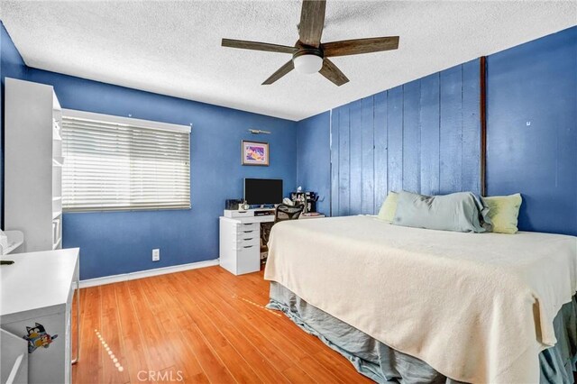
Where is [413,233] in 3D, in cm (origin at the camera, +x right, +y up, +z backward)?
(103, -35, -215)

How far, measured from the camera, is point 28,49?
242 cm

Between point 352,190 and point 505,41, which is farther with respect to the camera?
point 352,190

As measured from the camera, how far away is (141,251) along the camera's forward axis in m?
3.50

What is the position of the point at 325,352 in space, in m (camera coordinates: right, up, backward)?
(0.28, -1.18, -1.92)

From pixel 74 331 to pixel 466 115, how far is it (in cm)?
420

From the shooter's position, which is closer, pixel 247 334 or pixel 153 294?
pixel 247 334

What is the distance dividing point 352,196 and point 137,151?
3095 millimetres

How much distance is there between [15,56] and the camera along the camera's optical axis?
2402 mm

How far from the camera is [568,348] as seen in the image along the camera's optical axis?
1623mm

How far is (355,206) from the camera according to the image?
3926mm

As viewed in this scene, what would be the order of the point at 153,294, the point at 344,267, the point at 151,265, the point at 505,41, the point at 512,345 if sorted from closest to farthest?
1. the point at 512,345
2. the point at 344,267
3. the point at 505,41
4. the point at 153,294
5. the point at 151,265

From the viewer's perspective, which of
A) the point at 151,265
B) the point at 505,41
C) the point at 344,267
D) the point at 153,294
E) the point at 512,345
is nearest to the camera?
the point at 512,345

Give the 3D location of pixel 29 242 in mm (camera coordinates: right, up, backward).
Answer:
(-2084, -410, -2088)

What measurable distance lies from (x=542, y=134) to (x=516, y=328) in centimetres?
197

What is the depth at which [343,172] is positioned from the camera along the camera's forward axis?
4129 mm

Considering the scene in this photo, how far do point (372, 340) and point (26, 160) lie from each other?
2969 mm

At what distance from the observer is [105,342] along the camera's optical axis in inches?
79.1

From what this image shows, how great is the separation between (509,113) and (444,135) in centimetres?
58

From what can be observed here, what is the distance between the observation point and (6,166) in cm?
204

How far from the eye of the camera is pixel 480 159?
8.45 ft

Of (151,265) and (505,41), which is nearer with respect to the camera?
(505,41)

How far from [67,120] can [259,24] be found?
2.59 meters
